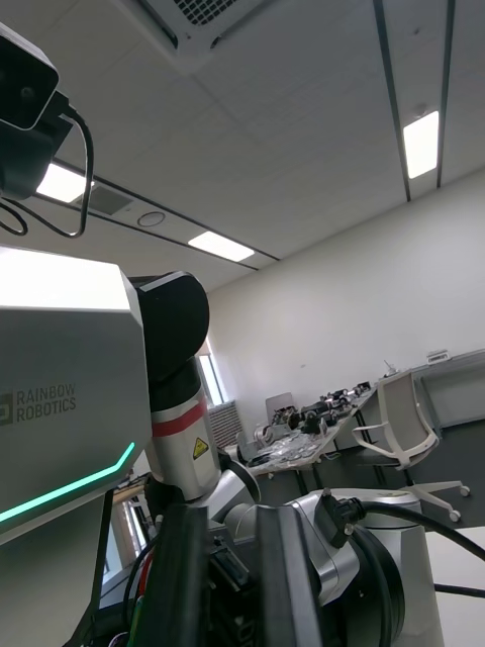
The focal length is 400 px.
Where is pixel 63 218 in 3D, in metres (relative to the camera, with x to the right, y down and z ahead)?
(-1.452, -0.885, 3.304)

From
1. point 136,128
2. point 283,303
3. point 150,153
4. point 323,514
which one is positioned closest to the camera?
point 323,514

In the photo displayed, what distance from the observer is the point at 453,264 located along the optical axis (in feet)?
15.018

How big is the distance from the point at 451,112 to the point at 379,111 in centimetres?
75.3

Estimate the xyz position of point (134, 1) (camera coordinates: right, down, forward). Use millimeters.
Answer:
(-427, -1354, 1645)

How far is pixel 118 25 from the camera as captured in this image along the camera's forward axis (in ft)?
5.810

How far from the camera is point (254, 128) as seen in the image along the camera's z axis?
2.782 m

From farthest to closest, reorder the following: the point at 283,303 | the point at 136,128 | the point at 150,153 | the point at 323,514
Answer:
the point at 283,303
the point at 150,153
the point at 136,128
the point at 323,514

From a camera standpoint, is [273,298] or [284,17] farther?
[273,298]

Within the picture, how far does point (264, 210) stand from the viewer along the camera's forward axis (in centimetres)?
411.6

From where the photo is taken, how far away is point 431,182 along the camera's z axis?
4506mm

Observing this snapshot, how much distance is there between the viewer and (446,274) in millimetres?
4605

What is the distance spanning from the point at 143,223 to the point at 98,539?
372.2 centimetres

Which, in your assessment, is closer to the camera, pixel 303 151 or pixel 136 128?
pixel 136 128

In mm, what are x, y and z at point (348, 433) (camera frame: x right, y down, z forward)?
(1298, 1268, 4628)

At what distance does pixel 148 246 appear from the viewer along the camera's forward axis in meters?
4.244

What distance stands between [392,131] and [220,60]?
1.822 m

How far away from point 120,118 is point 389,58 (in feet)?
5.575

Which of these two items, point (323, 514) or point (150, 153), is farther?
point (150, 153)

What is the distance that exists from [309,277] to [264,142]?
2.751m

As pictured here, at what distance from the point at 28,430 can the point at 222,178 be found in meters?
3.374

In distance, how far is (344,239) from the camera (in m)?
5.296

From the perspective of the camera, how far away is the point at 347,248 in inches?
206.92
